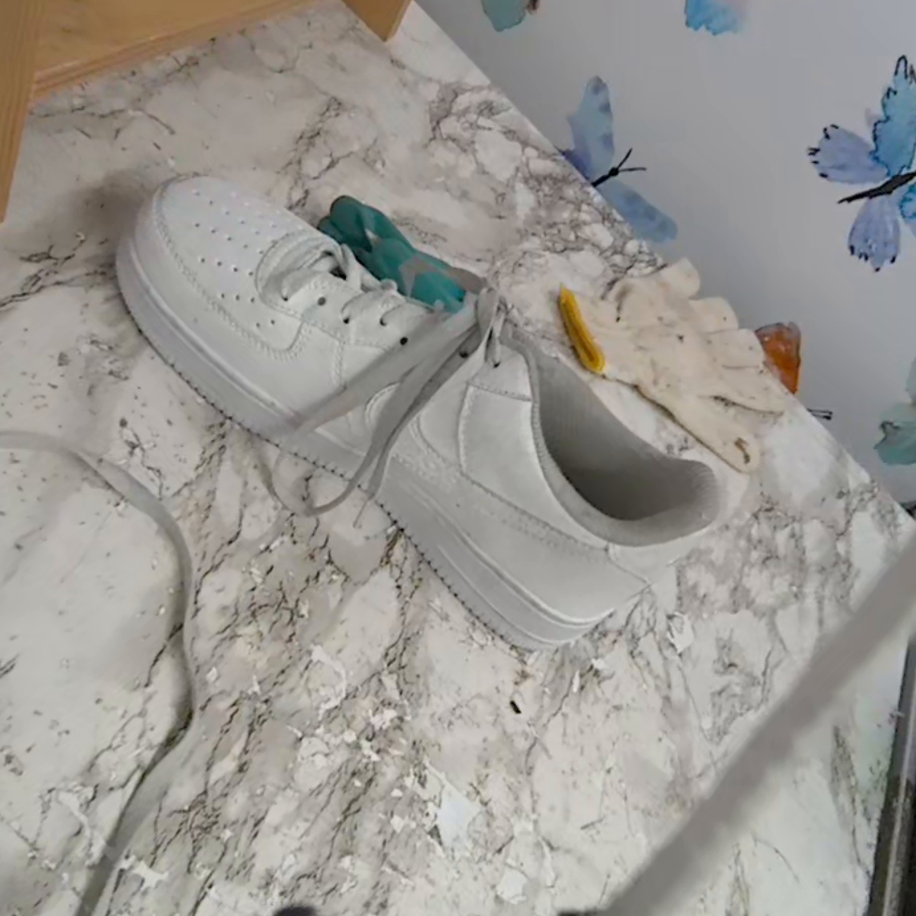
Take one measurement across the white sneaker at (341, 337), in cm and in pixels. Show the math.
Physical size ~ 26.6 cm
Edge pixels: (159, 191), (648, 583)
Apparent size = sqrt((648 - 159)**2 + (583 - 191)**2) = 627 px
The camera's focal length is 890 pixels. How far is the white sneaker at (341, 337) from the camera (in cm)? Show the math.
Distance = focal length * physical size / apparent size = 890 * 26.6 / 627 = 37.8 cm
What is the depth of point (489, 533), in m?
0.393
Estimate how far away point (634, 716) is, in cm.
45.3
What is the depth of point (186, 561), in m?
0.365
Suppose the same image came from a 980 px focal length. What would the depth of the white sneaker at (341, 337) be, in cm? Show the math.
Distance = focal length * physical size / apparent size = 980 * 26.6 / 627 = 41.6 cm
